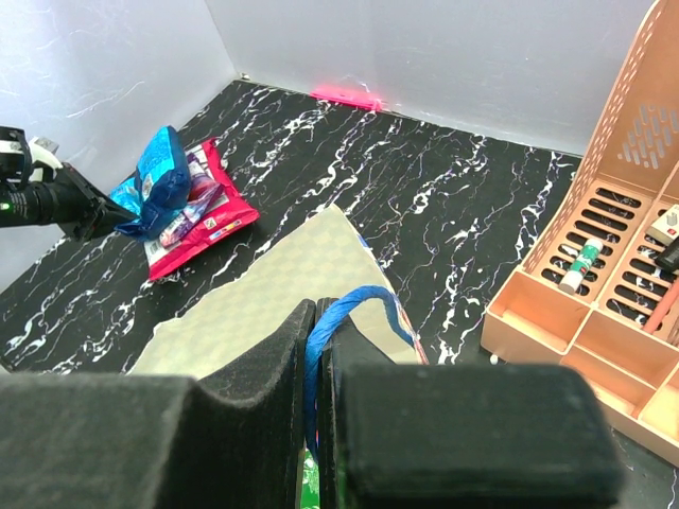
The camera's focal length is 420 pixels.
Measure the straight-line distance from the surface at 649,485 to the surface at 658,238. I'd say 62cm.
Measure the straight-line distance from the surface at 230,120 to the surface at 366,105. I'd say 29cm.
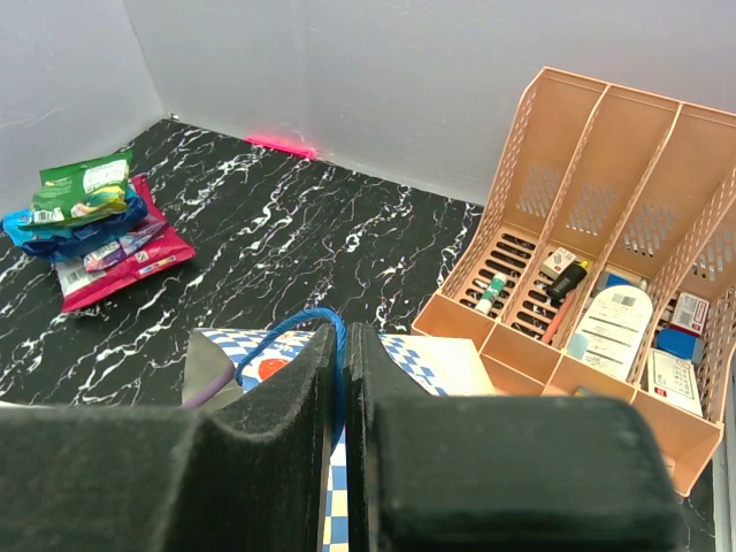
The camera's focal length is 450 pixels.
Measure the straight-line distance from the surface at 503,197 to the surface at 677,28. I'd say 28cm.
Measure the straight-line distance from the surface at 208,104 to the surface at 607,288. I'd say 84cm.
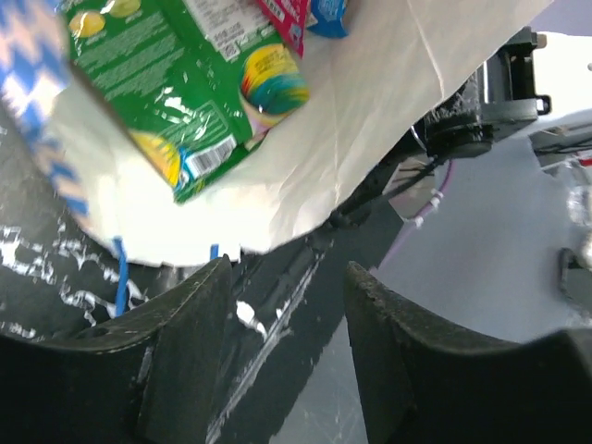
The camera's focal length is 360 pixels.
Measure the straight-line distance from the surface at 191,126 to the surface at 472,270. I'd say 38cm.
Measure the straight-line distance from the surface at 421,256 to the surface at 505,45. I'd say 22cm.
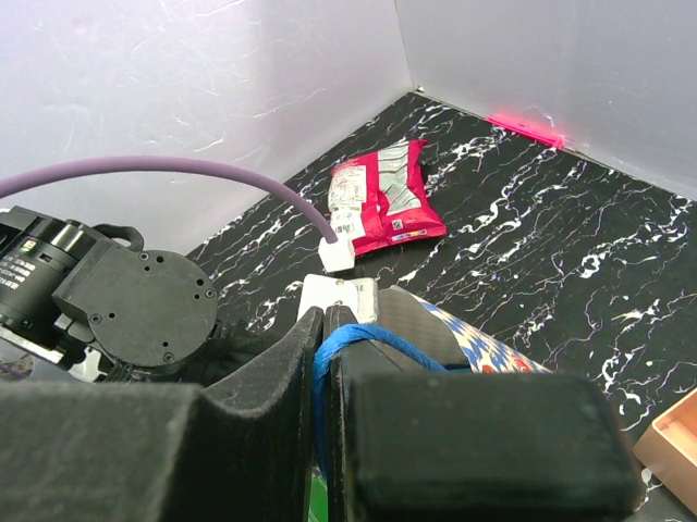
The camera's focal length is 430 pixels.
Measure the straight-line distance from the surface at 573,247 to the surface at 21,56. I'd say 81cm.
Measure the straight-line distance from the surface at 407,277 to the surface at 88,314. I'd say 51cm.
